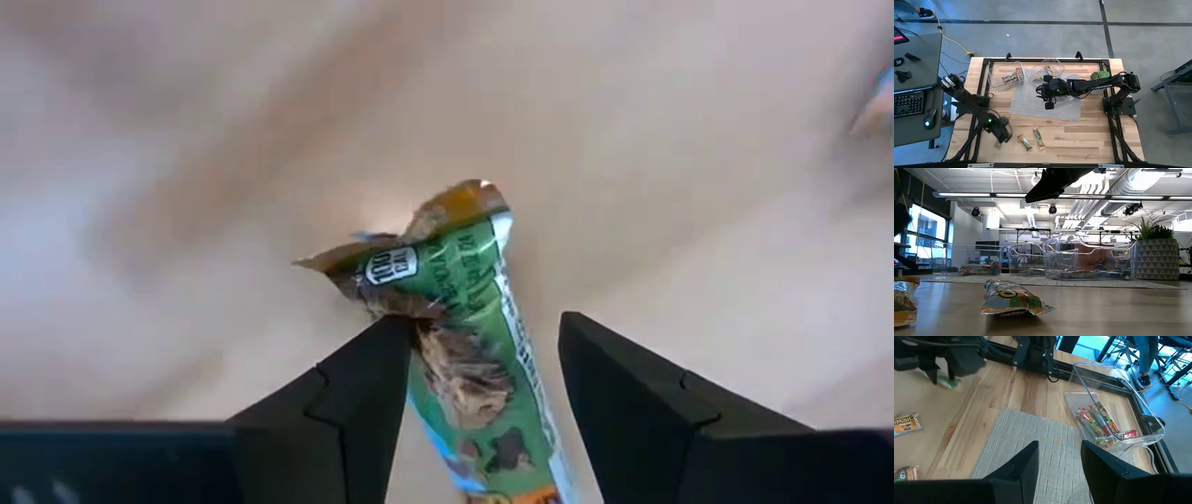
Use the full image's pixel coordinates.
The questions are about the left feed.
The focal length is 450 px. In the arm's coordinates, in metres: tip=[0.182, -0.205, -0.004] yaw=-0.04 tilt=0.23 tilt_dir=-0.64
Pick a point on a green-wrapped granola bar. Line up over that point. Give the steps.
Green-wrapped granola bar: pixel (468, 336)
Spot straight below the gripper: (492, 335)
Gap right in the image ≈ -0.007 m
Gap up in the image ≈ 0.004 m
Image right, in the arm's axes = (cos(yaw), sin(yaw)) = (cos(-0.04), sin(-0.04)) = (0.999, -0.040)
Image up, in the arm's axes = (-sin(yaw), cos(yaw)) = (0.040, 0.999)
Move = gap right × image right + gap up × image up = -0.007 × (0.999, -0.040) + 0.004 × (0.040, 0.999) = (-0.007, 0.004) m
Goal = tip + move = (0.182, -0.205) + (-0.007, 0.004) = (0.175, -0.201) m
Length of the move = √((-0.007)² + 0.004²) = 0.008 m
Lined up to begin with (within 0.02 m)? 0.008 < 0.02, so yes
